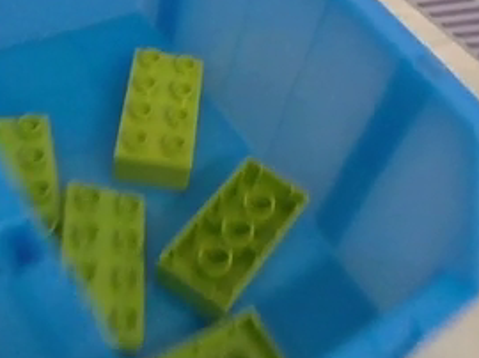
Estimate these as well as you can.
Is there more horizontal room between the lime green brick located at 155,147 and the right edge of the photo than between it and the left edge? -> Yes
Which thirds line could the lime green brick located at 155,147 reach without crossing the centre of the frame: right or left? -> Left
